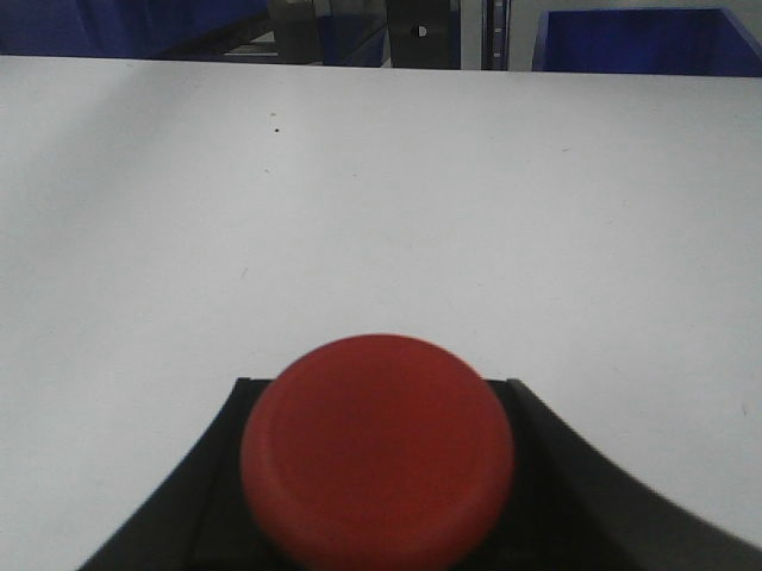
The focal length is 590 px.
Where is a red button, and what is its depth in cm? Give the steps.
Pixel: (376, 446)
Opposite edges: (241, 452), (512, 452)
Span in the image = 512 - 241 = 271 px
Real span ≈ 3.7 cm
Depth = focal length × real span / span in the image = 590 × 3.7 / 271 = 8.1 cm
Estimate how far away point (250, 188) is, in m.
0.244
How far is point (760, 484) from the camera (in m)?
0.139
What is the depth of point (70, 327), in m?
0.196
